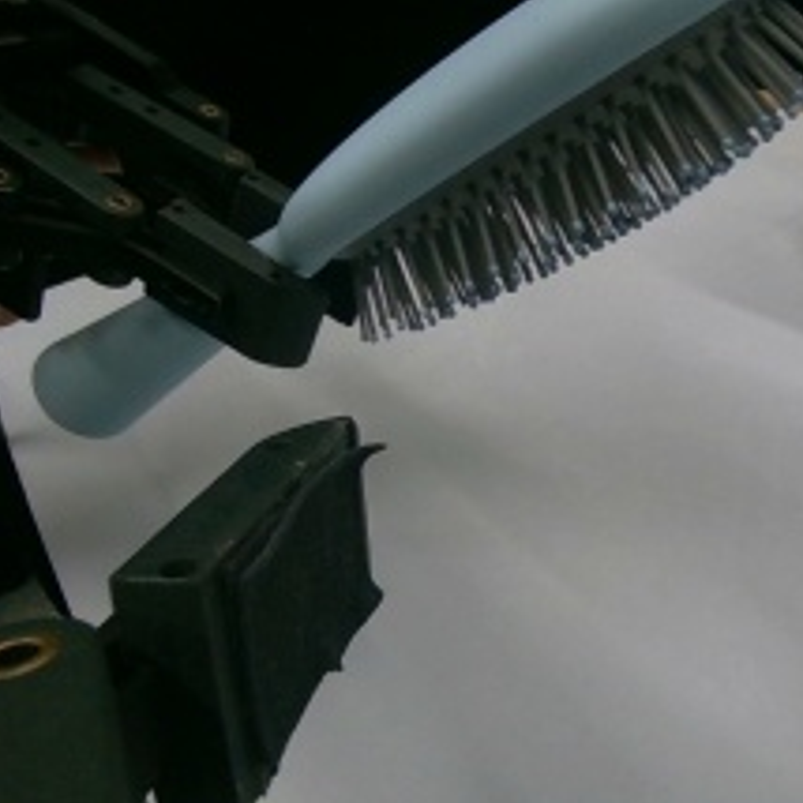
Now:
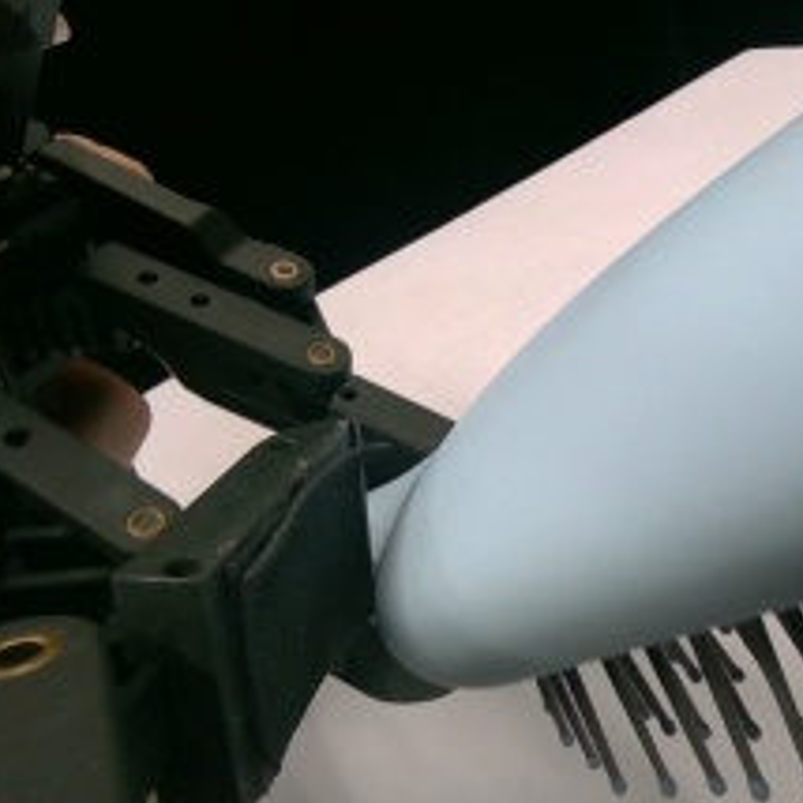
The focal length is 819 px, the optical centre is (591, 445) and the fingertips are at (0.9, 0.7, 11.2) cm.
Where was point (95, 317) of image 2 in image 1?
[70, 109]
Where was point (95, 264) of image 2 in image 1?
[78, 73]
